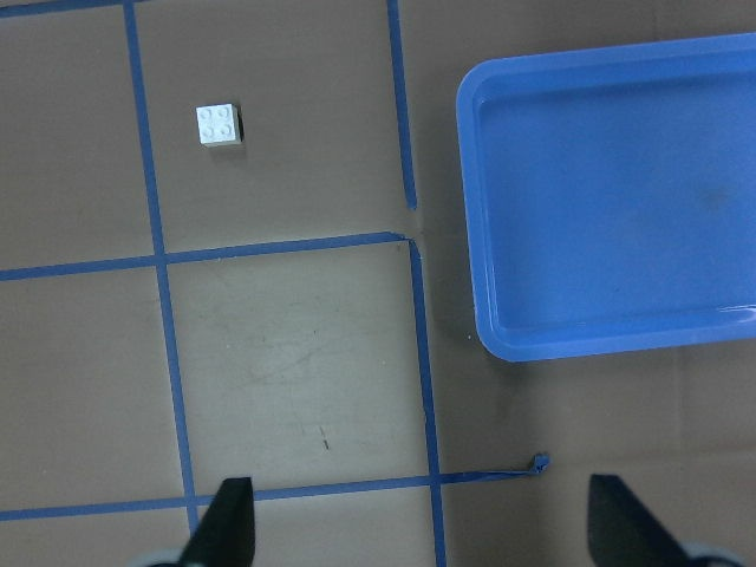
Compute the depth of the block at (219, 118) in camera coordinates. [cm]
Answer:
Approximately 49.3cm.
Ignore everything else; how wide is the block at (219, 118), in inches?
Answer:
Maybe 1.4in.
